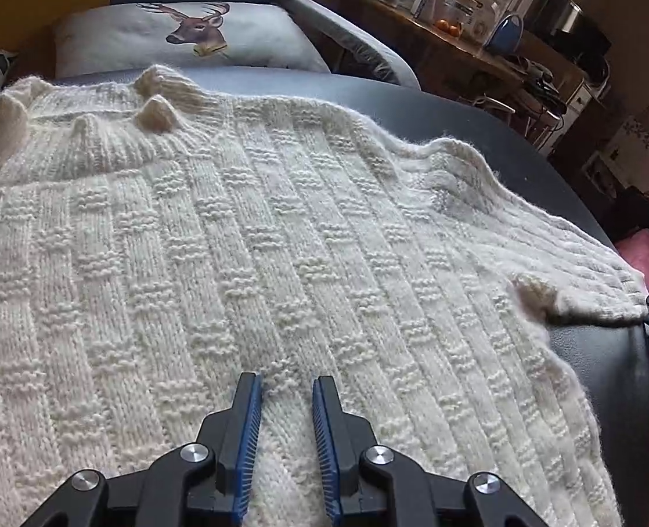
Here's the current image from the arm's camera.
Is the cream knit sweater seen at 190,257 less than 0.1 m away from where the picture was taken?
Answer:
nope
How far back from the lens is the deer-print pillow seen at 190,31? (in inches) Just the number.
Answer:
19.0
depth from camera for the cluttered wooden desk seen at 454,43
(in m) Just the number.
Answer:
0.819
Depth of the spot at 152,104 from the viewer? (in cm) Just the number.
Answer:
18.2
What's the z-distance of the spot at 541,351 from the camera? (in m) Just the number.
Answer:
0.174
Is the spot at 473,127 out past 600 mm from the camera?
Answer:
nope
